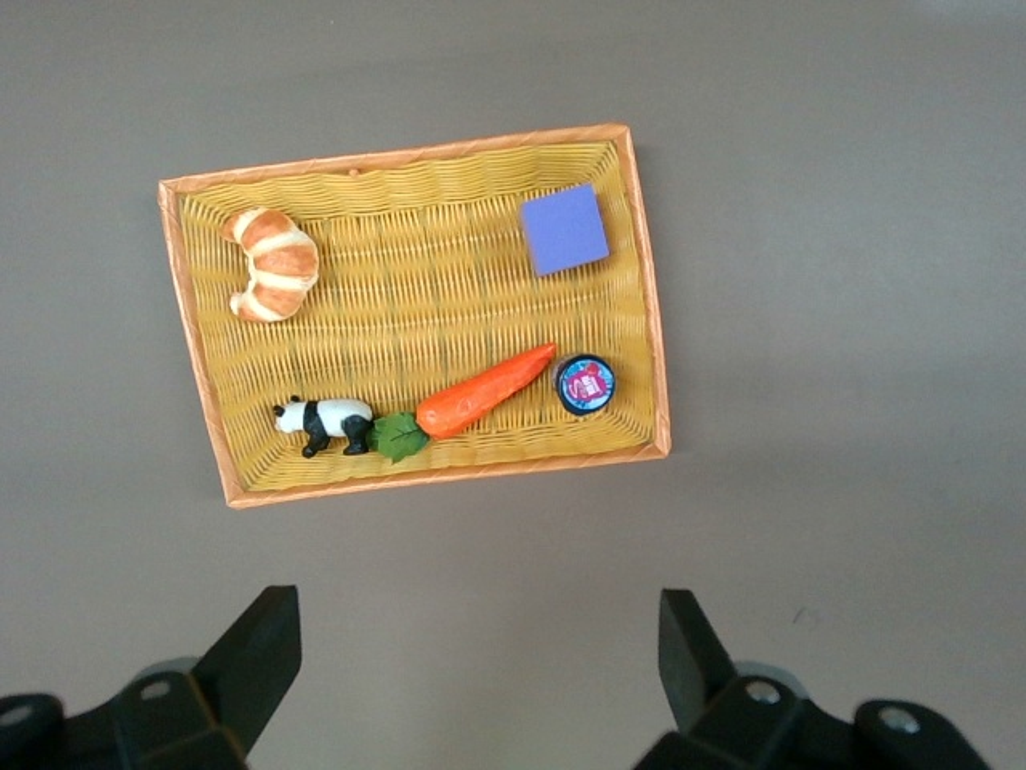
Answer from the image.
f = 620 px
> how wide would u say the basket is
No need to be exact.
278 millimetres
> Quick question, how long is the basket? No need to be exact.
395 millimetres
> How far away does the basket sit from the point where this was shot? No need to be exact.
577 millimetres
